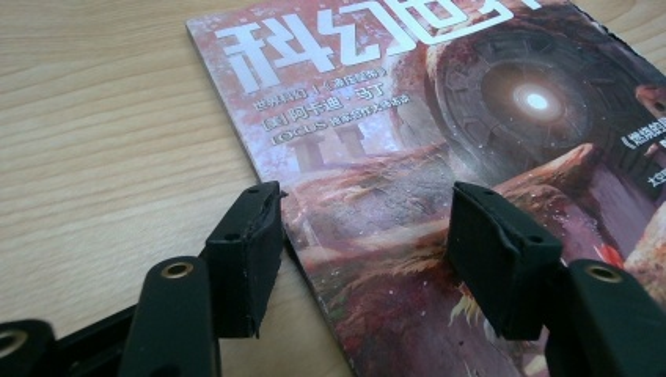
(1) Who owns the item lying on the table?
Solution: The photo can't show who owns it.
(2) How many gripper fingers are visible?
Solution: Two fingers
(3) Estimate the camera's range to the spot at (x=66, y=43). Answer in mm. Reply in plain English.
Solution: Relative to the camera, the spot at (x=66, y=43) sits at a depth of 144 mm.
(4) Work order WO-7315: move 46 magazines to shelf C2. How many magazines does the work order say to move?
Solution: 46 magazines
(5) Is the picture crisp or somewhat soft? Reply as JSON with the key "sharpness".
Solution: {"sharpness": "somewhat soft"}
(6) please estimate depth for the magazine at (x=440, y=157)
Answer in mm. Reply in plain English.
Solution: The depth of the magazine at (x=440, y=157) is 121 mm.
